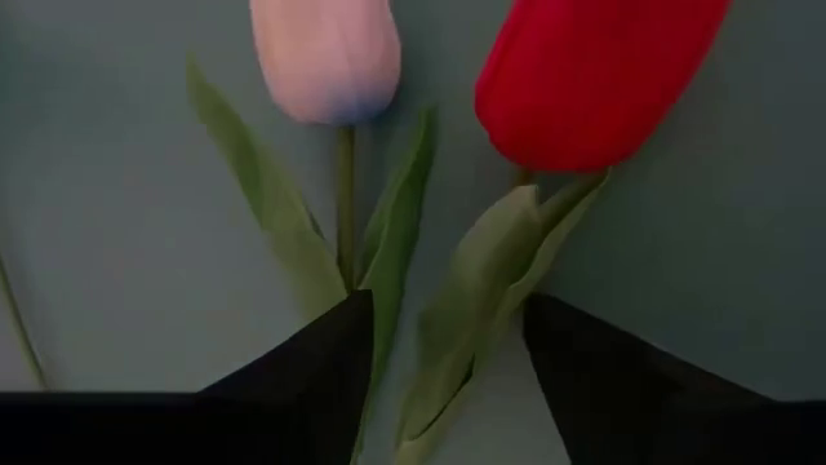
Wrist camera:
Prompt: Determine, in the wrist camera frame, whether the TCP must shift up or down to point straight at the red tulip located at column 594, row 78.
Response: up

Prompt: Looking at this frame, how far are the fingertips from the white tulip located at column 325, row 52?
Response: about 67 mm

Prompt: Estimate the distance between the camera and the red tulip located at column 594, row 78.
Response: about 67 mm

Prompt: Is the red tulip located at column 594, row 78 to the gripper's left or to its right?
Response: right

